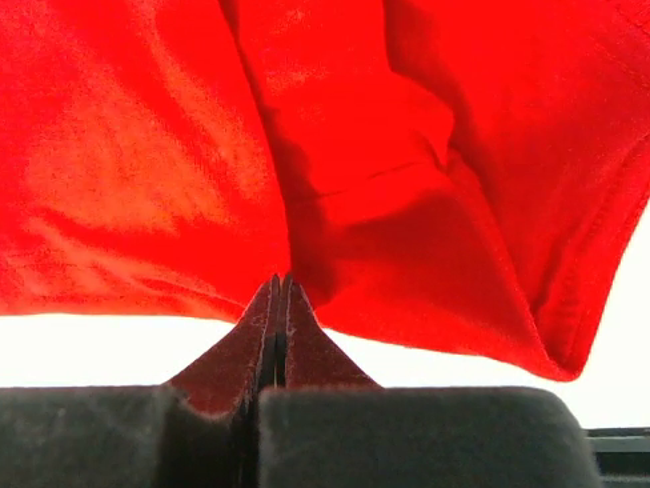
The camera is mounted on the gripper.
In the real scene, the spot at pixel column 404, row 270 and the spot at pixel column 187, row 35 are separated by 9.7 cm, point to point.
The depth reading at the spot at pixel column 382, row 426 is 3.3 cm.
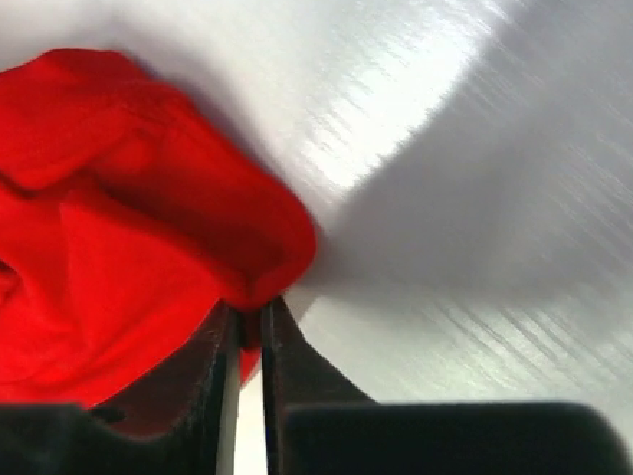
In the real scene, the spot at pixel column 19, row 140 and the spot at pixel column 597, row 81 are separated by 14.1 cm, point to point.
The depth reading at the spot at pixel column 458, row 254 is 13.0 cm.
